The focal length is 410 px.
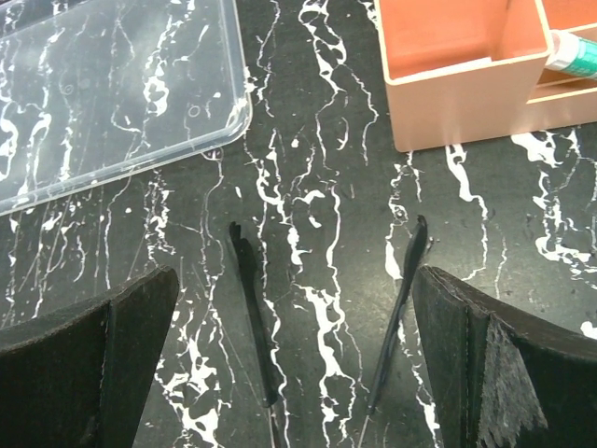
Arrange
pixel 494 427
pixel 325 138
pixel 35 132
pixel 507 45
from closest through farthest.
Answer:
pixel 494 427, pixel 507 45, pixel 325 138, pixel 35 132

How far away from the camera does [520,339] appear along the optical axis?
0.077 m

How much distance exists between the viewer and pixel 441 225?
27.5cm

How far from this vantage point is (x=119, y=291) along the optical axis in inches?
4.57

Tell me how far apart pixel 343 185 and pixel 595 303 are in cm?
17.9

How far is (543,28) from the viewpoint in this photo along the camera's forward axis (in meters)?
0.199

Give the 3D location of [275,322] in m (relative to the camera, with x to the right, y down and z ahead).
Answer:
(-0.016, 0.071, 0.291)

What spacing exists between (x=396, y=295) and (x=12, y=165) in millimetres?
386

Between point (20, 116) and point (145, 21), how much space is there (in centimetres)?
16.1

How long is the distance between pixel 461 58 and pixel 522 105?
0.204 feet

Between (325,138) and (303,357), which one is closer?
(303,357)

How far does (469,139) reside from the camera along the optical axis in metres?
0.280

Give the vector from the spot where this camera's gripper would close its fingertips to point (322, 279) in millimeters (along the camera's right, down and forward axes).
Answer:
(19, 21, 140)

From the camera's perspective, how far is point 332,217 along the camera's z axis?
0.982 feet

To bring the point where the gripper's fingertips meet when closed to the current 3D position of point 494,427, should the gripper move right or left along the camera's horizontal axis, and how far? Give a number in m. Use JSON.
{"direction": "right", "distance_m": 0.044}

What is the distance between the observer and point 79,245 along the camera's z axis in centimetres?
35.8

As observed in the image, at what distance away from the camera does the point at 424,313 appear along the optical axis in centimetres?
13.4

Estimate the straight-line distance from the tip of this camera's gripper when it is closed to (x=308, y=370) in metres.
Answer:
0.151

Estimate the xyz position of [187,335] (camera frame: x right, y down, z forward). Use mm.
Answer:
(-83, 84, 307)

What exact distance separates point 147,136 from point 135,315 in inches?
11.28

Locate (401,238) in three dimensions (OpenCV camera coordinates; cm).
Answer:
(7.2, 1.0, 28.1)

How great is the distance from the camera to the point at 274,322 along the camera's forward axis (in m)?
0.291

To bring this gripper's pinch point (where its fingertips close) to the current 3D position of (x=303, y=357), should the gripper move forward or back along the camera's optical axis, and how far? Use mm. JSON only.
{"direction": "forward", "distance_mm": 129}

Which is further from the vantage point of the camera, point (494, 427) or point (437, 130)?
point (437, 130)

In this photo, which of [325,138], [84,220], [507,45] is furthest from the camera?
[84,220]

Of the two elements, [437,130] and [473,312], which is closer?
[473,312]

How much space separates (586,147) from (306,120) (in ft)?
0.656
